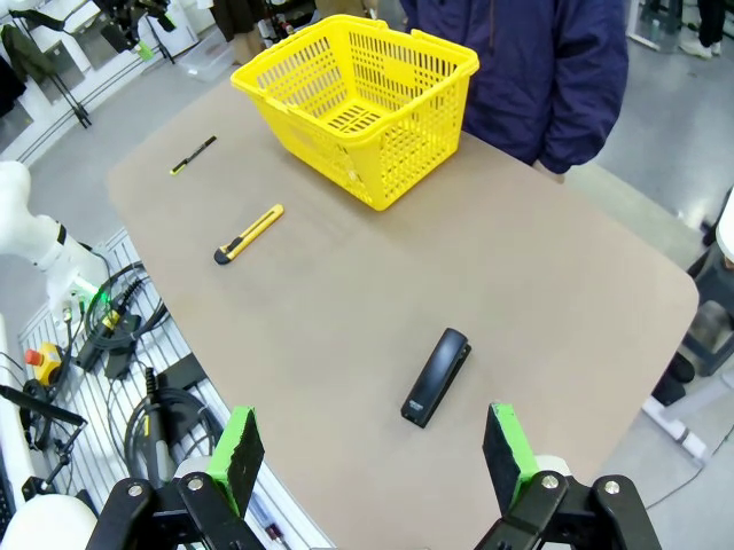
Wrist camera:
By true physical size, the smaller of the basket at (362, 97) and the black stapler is the black stapler.
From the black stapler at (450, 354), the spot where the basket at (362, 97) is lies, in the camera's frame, 10.3 centimeters to the left, 46.1 centimeters up and 32.9 centimeters forward.
